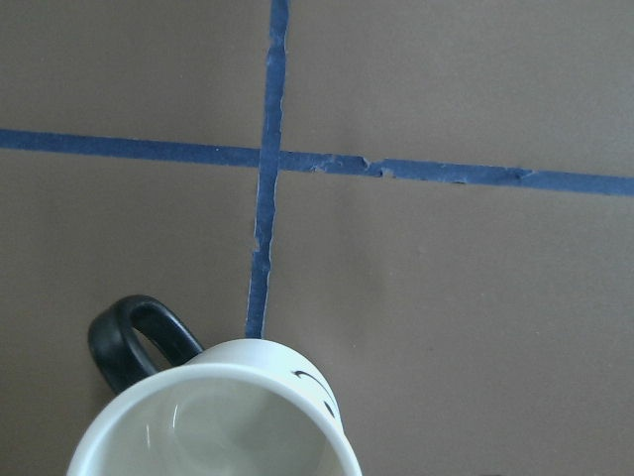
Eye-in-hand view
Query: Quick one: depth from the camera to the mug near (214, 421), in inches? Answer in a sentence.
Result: The camera sees the mug near (214, 421) at a depth of 8.1 inches.
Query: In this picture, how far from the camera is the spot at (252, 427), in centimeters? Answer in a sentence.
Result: The distance from the camera to the spot at (252, 427) is 20.8 centimeters.
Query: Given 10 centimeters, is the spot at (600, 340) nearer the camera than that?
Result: no
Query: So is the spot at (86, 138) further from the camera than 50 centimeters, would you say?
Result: no
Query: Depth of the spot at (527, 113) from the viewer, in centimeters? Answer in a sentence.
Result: The distance between the lens and the spot at (527, 113) is 23.7 centimeters.
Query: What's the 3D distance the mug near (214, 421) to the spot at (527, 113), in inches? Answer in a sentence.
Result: The segment joining the mug near (214, 421) and the spot at (527, 113) has a length of 8.5 inches.
